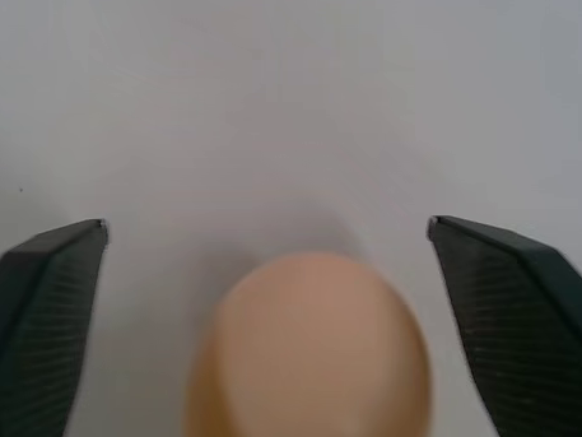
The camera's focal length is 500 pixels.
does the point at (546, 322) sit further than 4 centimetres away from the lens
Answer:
yes
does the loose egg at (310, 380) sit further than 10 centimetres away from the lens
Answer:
no
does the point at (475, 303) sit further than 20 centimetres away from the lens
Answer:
no
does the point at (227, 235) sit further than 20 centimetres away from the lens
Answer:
no
